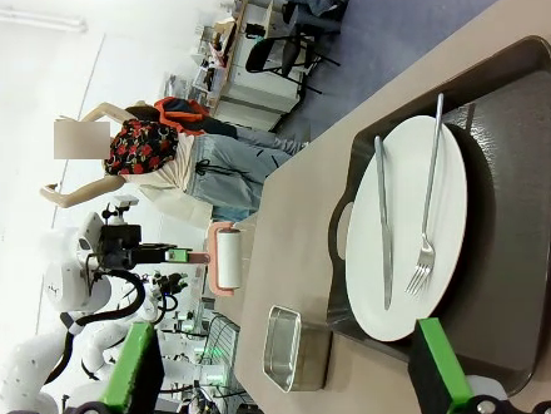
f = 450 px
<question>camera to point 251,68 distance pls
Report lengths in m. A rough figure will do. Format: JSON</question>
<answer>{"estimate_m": 3.4}</answer>
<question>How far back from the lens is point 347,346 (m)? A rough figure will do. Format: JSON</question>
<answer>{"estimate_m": 0.6}</answer>
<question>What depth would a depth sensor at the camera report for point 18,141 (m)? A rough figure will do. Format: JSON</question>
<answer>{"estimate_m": 3.8}</answer>
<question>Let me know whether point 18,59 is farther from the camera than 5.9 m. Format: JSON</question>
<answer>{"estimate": false}</answer>
